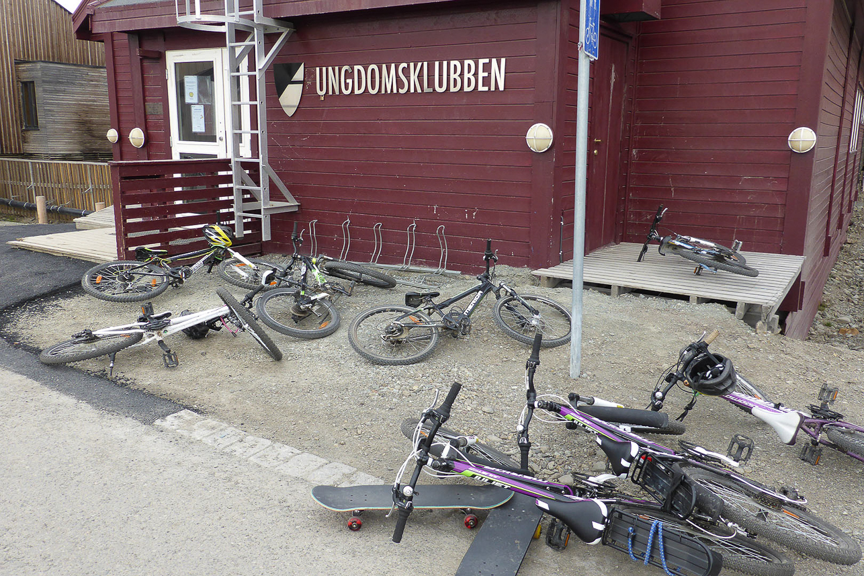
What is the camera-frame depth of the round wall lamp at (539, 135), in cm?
724.6
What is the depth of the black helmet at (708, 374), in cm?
394.7
